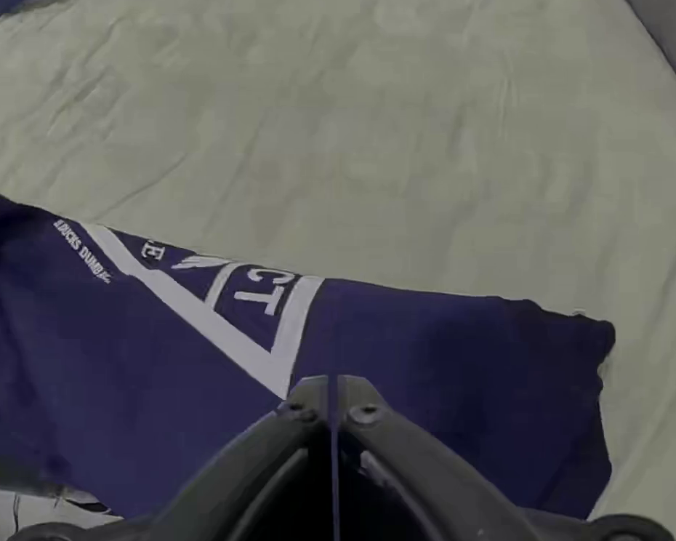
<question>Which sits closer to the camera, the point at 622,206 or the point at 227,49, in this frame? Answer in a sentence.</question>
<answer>That would be the point at 622,206.</answer>
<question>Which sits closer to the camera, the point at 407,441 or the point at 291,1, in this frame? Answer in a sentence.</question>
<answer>That would be the point at 407,441.</answer>
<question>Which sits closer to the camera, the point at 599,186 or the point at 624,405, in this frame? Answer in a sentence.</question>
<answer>That would be the point at 624,405.</answer>
